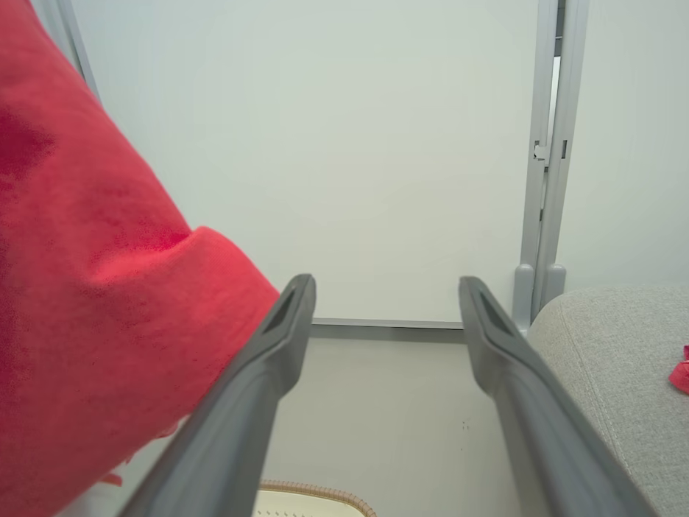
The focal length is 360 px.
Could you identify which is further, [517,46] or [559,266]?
[559,266]

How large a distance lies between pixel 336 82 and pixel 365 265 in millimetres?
407

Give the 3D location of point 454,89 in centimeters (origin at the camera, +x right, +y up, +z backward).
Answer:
(21.0, 32.3, -66.9)

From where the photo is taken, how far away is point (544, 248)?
0.74 metres

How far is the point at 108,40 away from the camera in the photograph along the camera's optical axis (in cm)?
80.6

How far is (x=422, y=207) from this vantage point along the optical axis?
2.552 ft

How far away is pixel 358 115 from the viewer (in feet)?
2.41

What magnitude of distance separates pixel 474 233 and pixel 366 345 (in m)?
0.41

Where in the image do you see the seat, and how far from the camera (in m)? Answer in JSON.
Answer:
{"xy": [623, 375], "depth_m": 0.316}

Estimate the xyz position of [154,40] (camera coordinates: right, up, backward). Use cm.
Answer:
(-40.5, 46.6, -78.0)

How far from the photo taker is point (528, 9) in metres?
0.59

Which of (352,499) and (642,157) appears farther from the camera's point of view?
(642,157)

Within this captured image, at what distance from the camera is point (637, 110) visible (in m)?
0.60

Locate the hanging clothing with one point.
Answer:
[34, 286]

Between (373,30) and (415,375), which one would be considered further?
(415,375)

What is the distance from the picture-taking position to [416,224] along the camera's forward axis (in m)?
0.80

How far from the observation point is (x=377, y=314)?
0.92m

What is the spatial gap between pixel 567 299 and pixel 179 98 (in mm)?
863

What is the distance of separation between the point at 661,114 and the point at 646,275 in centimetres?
32.6
